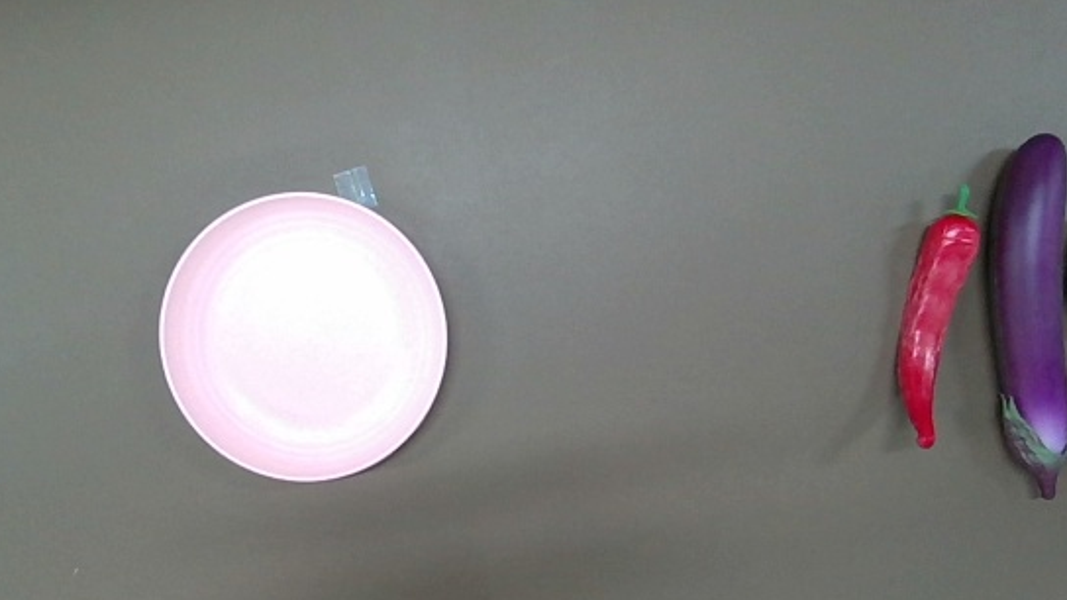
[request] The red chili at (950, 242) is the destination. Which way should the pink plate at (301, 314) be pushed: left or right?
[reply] right
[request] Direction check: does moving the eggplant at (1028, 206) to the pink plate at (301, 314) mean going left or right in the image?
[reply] left
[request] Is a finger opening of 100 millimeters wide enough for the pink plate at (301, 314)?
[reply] nope
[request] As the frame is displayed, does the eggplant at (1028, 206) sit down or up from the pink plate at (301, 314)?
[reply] up
